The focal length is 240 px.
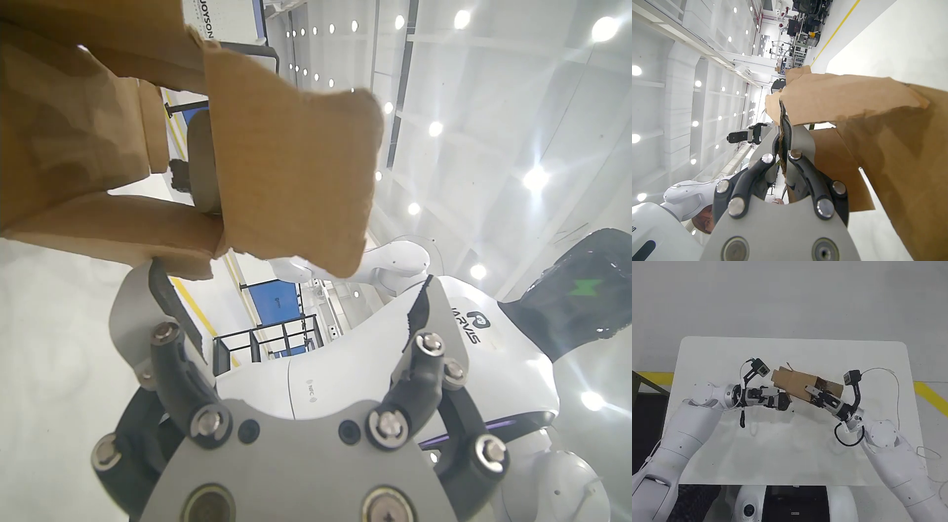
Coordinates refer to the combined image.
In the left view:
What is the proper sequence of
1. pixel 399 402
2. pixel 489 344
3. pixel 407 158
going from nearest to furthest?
pixel 399 402 < pixel 489 344 < pixel 407 158

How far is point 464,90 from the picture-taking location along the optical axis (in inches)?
136.31

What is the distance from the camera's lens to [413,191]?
4927mm

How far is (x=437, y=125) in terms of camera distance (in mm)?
4001

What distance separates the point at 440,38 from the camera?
345.4 cm

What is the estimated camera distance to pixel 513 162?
3224 mm

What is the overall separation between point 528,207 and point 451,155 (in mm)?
1474

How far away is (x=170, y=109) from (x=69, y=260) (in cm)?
283.5

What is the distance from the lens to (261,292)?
156.14 inches

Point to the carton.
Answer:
(292,162)

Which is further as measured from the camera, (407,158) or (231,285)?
(407,158)

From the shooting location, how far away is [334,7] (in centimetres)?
497.9

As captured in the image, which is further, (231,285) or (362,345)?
(231,285)

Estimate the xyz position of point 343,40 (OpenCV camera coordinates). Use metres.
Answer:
(0.957, -5.185, 5.167)

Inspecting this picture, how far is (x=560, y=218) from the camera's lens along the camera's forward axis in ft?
9.62

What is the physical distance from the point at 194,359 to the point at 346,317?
569.6cm

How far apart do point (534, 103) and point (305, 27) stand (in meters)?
5.91

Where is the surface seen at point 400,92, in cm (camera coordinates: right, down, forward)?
(190.6, -337.2, 444.4)
